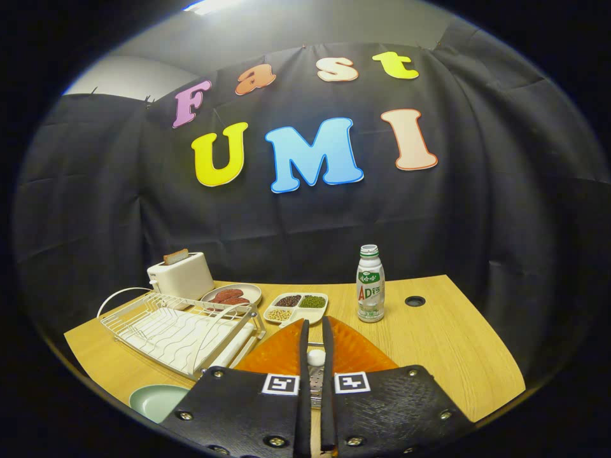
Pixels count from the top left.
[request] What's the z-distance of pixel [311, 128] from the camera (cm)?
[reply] Roughly 71.4 cm
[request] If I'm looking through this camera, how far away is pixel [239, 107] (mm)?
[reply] Roughly 768 mm
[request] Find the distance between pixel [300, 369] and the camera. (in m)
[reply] Roughly 0.074 m
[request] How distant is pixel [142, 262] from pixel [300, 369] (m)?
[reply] Roughly 1.237 m
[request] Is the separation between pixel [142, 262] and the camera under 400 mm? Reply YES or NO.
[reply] NO
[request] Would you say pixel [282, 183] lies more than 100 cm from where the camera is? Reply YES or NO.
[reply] NO
